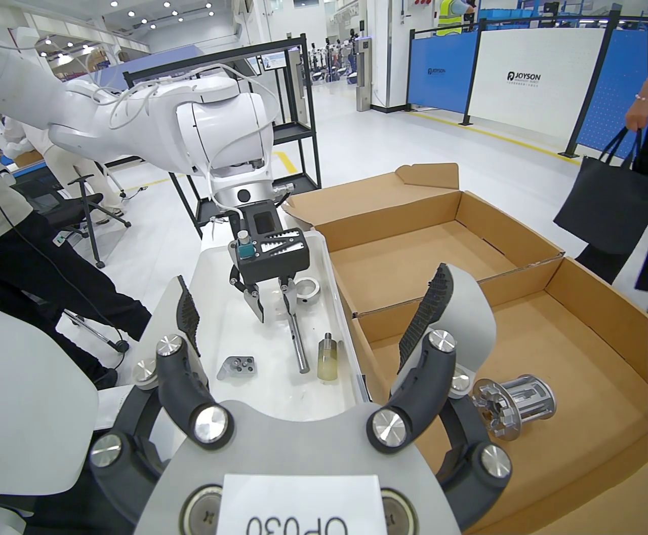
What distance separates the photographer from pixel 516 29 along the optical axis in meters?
2.314

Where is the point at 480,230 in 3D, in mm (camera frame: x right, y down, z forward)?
(326, -70, 457)

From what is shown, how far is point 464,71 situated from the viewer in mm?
3083

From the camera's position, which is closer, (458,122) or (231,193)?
(231,193)

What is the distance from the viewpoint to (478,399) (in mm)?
244

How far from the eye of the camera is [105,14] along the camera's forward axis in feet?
12.769

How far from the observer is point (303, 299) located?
0.388 m

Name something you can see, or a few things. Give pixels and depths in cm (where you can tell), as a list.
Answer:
- black rack [298,126]: 141.0 cm
- metal ring [309,291]
- metal hub [513,406]: 21.0 cm

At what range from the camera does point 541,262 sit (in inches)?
12.48

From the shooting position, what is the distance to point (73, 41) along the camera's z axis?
150.48 inches

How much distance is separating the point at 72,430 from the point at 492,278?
55.8cm

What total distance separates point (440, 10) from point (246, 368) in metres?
5.100

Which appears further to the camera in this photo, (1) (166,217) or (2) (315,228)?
(1) (166,217)

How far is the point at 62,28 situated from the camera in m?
3.552

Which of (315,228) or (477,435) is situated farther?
(315,228)

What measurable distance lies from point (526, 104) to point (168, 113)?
153.62 inches

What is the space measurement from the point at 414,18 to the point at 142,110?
4.841 m

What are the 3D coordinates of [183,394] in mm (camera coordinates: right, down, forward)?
(-36, 36, 68)
